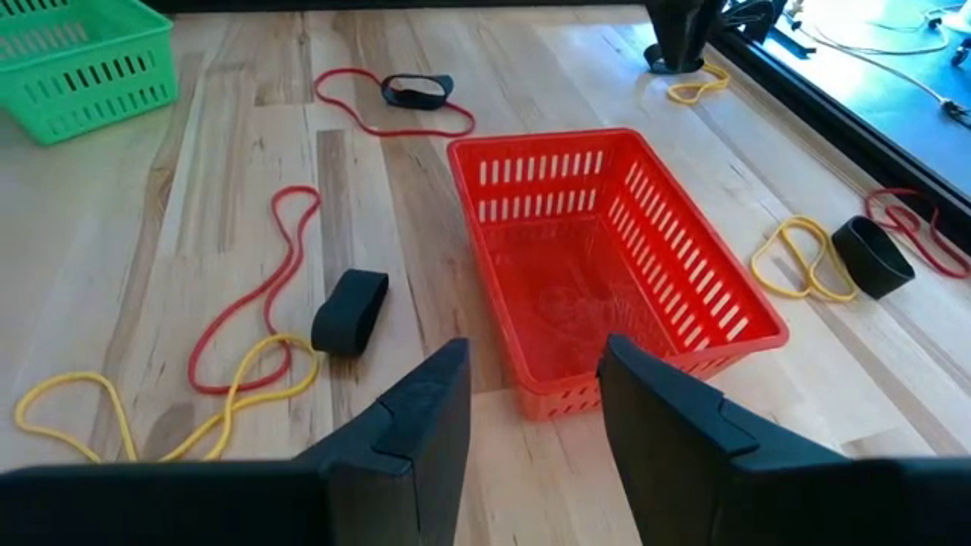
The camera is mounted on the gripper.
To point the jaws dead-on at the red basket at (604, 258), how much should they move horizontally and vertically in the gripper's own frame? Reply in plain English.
To center the red basket at (604, 258) on the tool axis, the gripper moves 53 mm right and 37 mm down.
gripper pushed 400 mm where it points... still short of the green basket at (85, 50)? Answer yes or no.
No.
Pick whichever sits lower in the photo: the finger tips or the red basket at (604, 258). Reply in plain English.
The finger tips are lower in the photo.
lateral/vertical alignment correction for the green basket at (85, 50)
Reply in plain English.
To center the green basket at (85, 50) on the tool axis, the gripper moves 264 mm left and 80 mm up.
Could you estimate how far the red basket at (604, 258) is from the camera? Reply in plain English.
Judging by eye, the red basket at (604, 258) is 291 mm from the camera.
